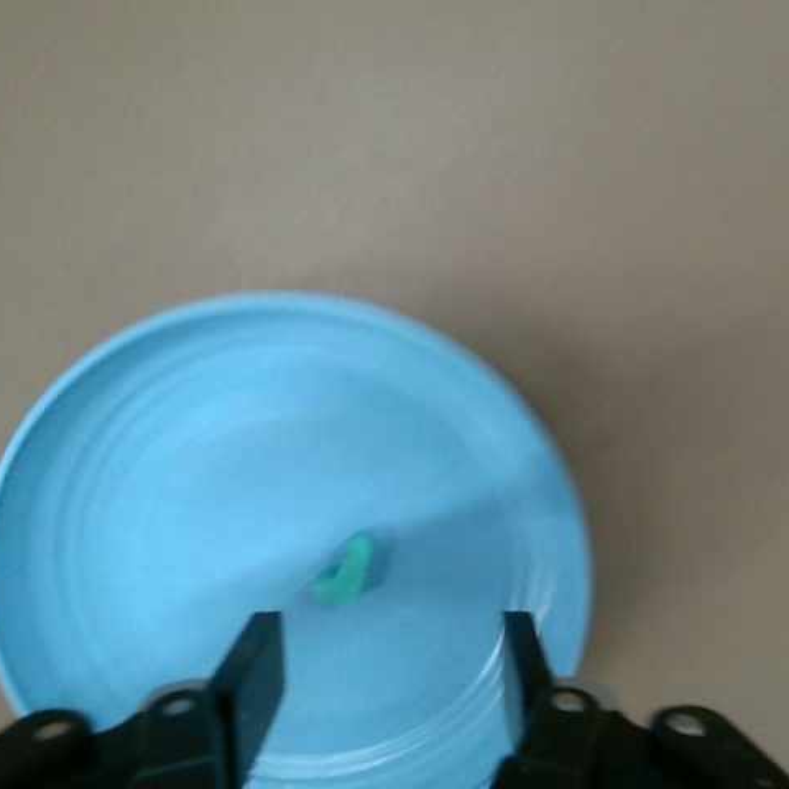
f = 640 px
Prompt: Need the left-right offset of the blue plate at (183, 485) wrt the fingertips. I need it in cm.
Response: 7.6 centimeters to the left

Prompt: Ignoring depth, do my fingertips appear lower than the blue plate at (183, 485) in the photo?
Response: yes

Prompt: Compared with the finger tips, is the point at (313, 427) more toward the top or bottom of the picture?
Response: top

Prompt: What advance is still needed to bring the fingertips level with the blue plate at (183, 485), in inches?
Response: 2.3 inches

